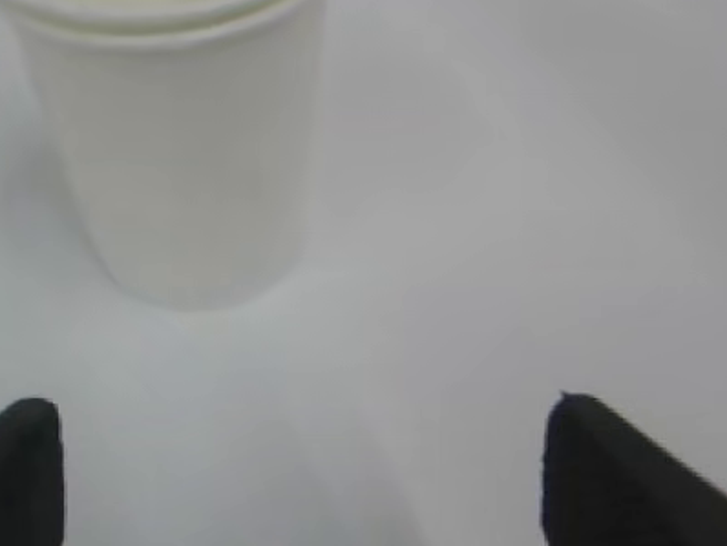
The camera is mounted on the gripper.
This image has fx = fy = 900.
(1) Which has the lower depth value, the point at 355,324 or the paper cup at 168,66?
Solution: the paper cup at 168,66
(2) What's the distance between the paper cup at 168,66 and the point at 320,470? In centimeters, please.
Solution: about 8.5 cm
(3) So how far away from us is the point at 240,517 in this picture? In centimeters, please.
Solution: about 17.3 cm
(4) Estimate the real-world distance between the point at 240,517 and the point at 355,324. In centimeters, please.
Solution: about 5.3 cm
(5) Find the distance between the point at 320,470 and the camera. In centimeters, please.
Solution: about 18.1 cm
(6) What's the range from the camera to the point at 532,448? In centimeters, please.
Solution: about 18.7 cm
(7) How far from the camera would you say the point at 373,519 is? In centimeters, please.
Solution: about 17.5 cm
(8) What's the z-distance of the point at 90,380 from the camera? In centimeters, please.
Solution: about 19.3 cm
